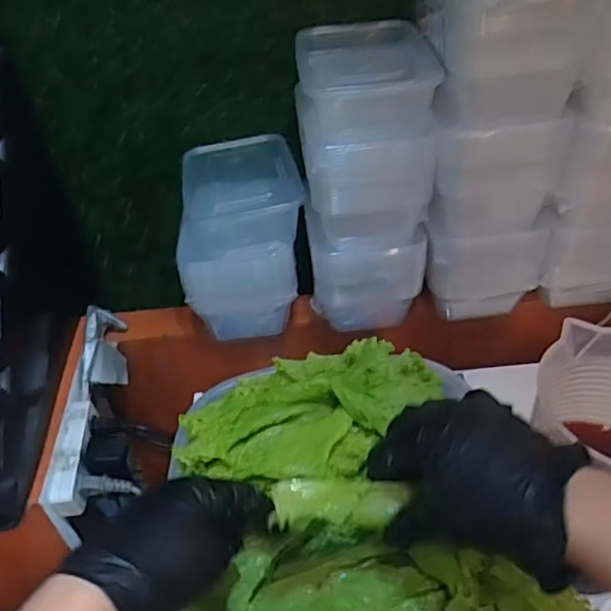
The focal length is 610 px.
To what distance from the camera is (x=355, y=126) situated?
52.8cm

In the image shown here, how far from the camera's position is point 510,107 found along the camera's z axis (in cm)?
53.5

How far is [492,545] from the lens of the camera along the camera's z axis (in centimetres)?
30.7

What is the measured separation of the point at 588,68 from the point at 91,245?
586 millimetres

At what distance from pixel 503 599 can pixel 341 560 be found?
114 mm

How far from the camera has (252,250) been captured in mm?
618

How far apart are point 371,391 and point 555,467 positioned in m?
0.182

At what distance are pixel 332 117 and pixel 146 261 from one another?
1.273 ft

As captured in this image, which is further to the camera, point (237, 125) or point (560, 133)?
point (237, 125)

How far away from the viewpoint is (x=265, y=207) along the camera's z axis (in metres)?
0.606

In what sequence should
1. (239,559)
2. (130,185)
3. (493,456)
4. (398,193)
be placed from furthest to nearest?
1. (130,185)
2. (398,193)
3. (239,559)
4. (493,456)

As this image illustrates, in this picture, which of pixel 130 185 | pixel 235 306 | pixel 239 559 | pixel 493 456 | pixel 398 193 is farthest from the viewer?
pixel 130 185

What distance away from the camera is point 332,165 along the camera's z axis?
1.778 feet

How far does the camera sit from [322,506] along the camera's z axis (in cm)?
35.4

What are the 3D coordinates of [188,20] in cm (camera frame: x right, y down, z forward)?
(-11.8, -28.9, 61.5)

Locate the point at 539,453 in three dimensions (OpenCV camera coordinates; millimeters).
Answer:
(116, 74, 302)

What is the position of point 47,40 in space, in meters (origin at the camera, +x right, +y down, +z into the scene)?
(-0.258, -0.265, 0.607)

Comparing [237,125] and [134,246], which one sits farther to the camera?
[134,246]

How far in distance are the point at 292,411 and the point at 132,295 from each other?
0.455 meters

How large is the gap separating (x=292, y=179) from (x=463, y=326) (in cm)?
28.0

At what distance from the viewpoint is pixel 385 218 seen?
599mm

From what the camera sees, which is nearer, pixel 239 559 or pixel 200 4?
pixel 239 559

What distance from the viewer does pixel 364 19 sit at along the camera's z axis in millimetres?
624
